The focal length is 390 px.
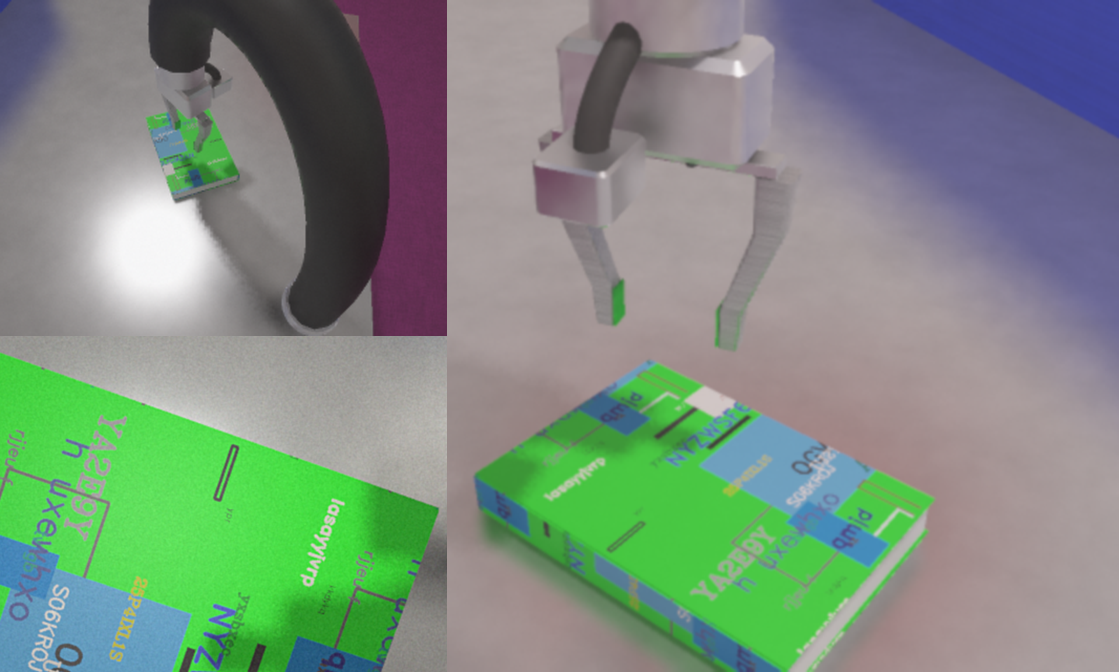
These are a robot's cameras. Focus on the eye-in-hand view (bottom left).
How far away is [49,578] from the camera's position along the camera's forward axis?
0.551 ft

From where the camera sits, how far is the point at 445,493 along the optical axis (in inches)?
6.80

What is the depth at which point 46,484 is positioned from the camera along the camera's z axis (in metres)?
0.17

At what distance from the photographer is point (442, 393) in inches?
6.85

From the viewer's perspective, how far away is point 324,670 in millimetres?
154

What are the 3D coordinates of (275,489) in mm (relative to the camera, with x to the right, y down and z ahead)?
(22, -6, 158)

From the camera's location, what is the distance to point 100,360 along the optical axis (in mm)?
192

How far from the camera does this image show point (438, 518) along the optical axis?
173 mm

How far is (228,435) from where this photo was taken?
16.2 cm

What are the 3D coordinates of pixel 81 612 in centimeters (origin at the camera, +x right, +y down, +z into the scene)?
(-5.7, 4.5, 16.6)

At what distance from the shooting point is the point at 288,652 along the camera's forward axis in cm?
15.6
